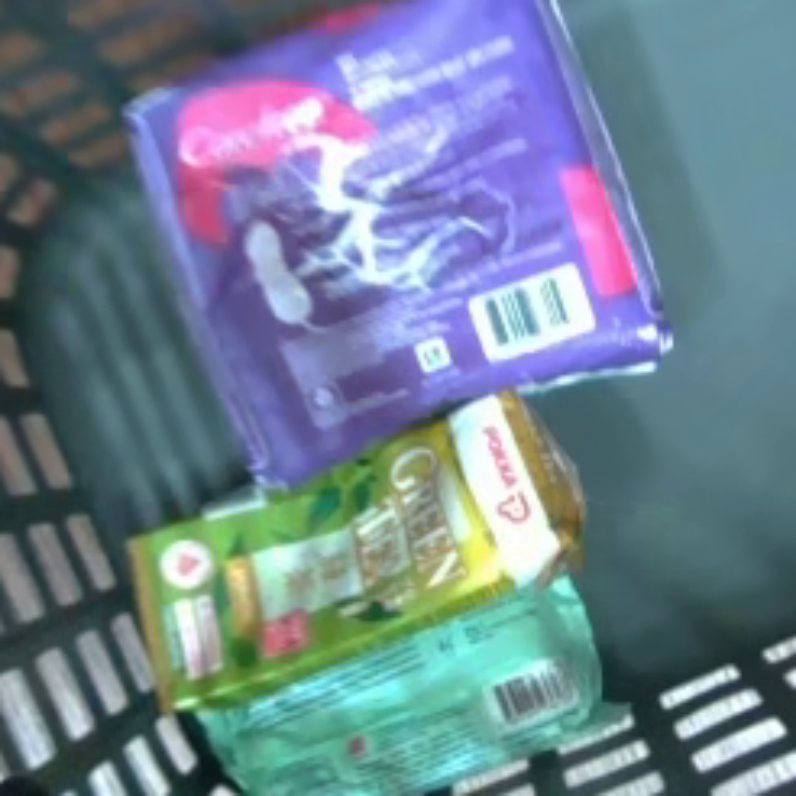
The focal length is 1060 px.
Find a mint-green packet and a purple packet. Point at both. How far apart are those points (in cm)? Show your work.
Mint-green packet: pixel (470, 694), depth ~ 32.8 cm
Purple packet: pixel (376, 166), depth ~ 30.0 cm
Difference in the image plane ~ 15.9 cm
Depth difference = 32.8 - 30.0 = 2.8 cm
Distance = sqrt(difference in the image plane**2 + depth difference**2) = sqrt(15.9**2 + 2.8**2) = 16.1 cm
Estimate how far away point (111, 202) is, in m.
0.355
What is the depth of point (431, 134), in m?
0.300
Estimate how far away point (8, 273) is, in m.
0.337
